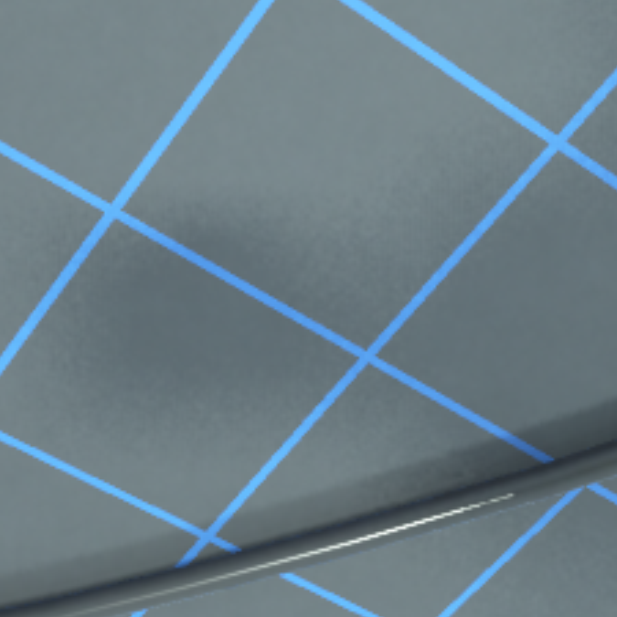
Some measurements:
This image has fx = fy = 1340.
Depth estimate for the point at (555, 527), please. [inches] about 9.0 inches
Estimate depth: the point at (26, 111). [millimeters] about 185 millimeters
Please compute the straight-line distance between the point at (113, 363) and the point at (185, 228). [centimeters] about 2.7 centimeters
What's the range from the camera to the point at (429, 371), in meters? about 0.211 meters
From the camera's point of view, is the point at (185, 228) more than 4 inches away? yes
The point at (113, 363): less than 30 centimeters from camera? yes
